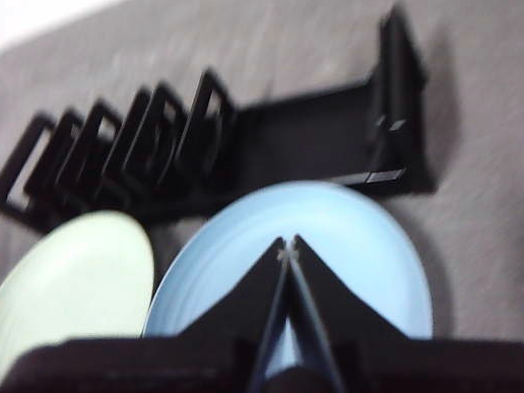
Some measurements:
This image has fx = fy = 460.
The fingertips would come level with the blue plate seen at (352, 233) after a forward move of 16.5 centimeters.
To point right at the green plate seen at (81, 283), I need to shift 18.9 centimeters to the left and 18.5 centimeters down.
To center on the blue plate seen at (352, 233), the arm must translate right.
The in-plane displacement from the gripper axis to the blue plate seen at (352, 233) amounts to 4.5 centimeters to the right and 9.1 centimeters down.
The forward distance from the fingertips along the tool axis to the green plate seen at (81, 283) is 23.6 centimeters.
